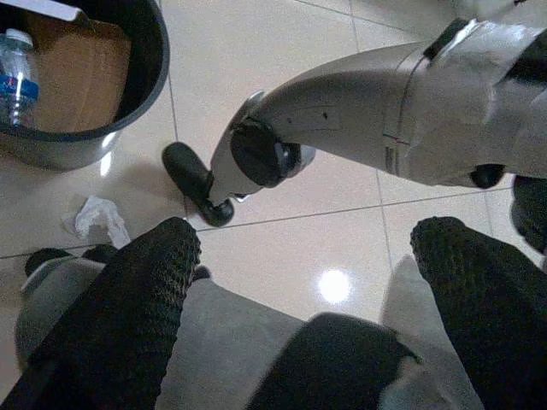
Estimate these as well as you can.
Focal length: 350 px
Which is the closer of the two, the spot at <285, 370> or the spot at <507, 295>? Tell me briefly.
Closer: the spot at <507, 295>
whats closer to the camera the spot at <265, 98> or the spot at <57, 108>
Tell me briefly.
Should be the spot at <265, 98>.
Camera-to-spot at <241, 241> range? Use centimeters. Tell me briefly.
Around 68.1 centimetres.
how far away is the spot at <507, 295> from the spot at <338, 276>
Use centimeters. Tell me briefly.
Just about 73.8 centimetres.
